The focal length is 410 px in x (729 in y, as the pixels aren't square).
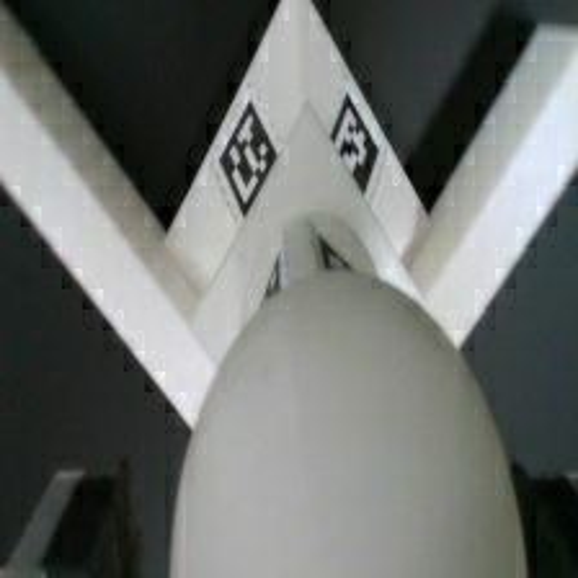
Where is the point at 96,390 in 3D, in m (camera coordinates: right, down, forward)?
(-0.098, 0.030, 0.204)

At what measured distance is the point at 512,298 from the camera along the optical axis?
0.205 m

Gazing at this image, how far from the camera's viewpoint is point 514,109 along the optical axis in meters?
0.171

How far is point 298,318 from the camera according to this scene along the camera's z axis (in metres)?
0.064

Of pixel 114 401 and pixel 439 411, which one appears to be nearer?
pixel 439 411

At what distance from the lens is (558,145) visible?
158 mm

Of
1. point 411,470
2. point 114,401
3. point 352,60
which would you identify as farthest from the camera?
point 114,401

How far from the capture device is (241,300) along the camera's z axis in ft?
0.421

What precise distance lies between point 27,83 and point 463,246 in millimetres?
173

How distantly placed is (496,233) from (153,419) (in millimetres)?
167

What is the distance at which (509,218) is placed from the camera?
0.163 metres

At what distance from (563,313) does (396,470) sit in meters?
0.199

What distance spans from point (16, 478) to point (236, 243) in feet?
0.538

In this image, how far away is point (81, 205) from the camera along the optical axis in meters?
0.154

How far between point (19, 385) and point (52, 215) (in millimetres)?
77

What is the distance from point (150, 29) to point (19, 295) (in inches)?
3.76

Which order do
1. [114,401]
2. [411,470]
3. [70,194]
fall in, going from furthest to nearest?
[114,401], [70,194], [411,470]

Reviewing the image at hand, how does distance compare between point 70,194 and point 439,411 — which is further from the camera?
point 70,194

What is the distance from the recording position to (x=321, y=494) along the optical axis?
0.052 meters

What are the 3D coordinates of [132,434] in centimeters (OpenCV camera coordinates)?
(-8.2, 4.3, 21.0)

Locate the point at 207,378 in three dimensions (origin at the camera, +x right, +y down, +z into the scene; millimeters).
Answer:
(-36, 22, 171)

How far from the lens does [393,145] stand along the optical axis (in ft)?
0.613

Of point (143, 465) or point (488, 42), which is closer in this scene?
point (488, 42)
